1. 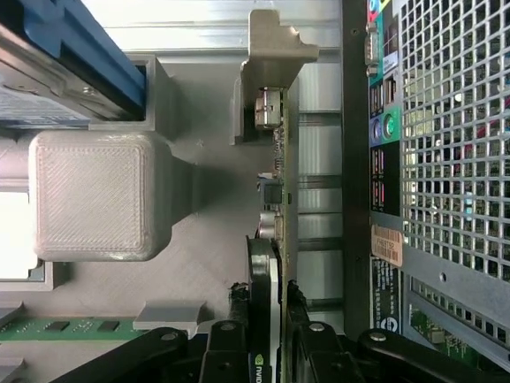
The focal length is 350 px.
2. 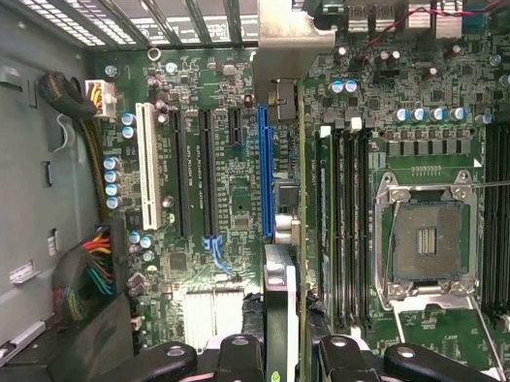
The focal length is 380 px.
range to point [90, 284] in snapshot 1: 0.212 m
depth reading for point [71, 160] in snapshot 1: 0.074 m
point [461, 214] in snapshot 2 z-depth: 0.275 m
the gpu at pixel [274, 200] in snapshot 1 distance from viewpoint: 0.156 m
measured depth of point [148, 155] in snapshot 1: 0.075 m
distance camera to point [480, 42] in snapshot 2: 0.265 m
